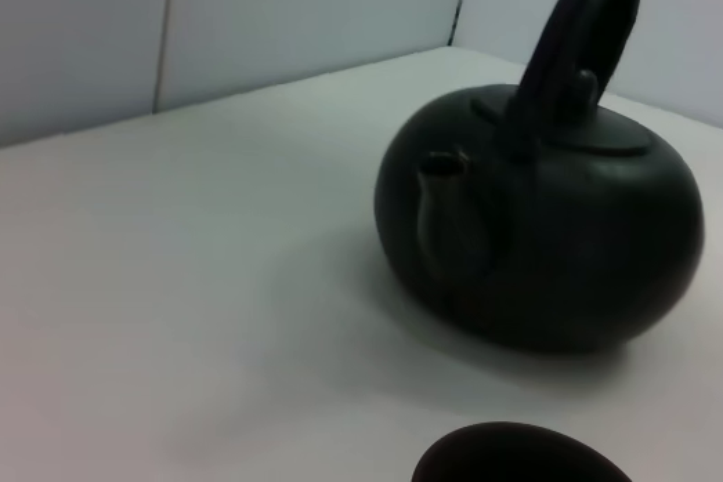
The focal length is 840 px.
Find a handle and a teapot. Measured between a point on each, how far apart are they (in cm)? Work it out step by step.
Handle: pixel (592, 20), depth ≈ 30.2 cm
Teapot: pixel (539, 218), depth ≈ 29.5 cm
Gap across the image ≈ 7.4 cm
Depth gap = 30.2 - 29.5 = 0.7 cm
Straight-line distance = √(gap across the image² + depth gap²) = √(7.4² + 0.7²) = 7.4 cm
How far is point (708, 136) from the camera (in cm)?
67.4
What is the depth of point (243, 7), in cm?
53.2
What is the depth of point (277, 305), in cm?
33.0
